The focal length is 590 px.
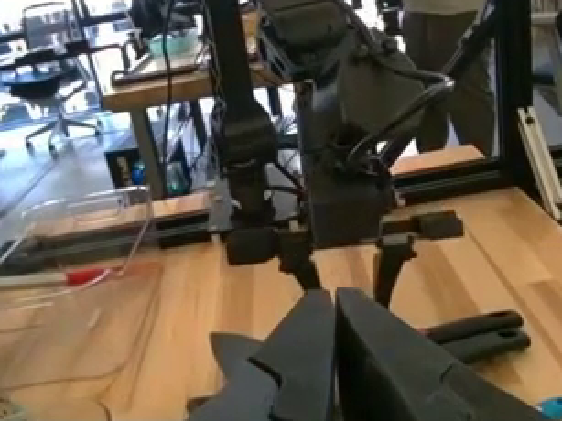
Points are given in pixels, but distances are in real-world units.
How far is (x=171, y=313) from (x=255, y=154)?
22.9cm

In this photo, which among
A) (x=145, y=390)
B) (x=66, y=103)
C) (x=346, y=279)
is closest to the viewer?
(x=145, y=390)

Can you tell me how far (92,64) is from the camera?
4135mm

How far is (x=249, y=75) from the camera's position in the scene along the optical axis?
2.341 feet

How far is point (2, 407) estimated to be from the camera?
0.498 metres

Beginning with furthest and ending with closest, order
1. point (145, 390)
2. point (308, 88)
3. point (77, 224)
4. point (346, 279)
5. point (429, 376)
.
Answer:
point (77, 224) > point (346, 279) > point (145, 390) > point (308, 88) > point (429, 376)

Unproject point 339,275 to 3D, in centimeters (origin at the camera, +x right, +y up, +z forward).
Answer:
(6.7, -7.4, 67.7)

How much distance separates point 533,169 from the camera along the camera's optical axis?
0.744m

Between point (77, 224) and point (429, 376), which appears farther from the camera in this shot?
point (77, 224)

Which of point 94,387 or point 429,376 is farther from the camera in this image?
point 94,387

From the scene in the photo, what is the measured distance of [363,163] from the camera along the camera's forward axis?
1.379 feet

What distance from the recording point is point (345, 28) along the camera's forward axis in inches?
18.34

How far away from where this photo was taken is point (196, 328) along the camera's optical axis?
629 mm

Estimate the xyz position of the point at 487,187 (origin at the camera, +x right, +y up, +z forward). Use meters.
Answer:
(0.281, 0.031, 0.806)

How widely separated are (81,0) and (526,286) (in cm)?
421.2

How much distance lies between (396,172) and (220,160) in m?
0.268

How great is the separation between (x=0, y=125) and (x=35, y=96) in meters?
0.506

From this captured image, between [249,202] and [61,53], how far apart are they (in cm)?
371.4

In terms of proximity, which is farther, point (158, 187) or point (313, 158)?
point (158, 187)

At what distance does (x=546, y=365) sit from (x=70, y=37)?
435.0cm

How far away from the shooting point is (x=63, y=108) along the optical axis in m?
4.324

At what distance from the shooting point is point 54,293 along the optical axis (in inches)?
26.81

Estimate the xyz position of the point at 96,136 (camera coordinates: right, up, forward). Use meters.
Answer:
(-1.430, 0.574, 4.587)
